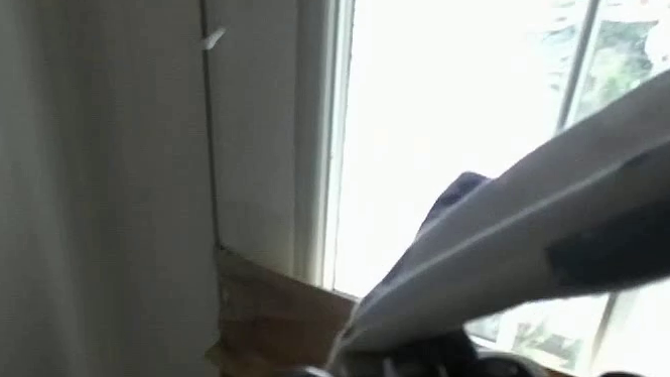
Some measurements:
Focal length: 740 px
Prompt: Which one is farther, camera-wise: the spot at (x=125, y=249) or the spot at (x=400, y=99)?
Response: spot at (x=125, y=249)

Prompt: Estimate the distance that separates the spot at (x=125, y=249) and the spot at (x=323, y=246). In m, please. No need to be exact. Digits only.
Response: 0.4

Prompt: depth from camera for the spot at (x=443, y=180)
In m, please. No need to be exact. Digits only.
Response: 1.2

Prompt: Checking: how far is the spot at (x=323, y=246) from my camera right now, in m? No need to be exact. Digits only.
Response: 1.3

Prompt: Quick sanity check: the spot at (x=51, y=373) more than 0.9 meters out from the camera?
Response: Yes

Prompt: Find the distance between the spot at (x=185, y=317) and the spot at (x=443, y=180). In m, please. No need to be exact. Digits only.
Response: 0.6

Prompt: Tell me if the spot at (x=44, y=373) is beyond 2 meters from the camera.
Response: No

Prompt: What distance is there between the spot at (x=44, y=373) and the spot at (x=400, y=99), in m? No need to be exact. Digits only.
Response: 0.9

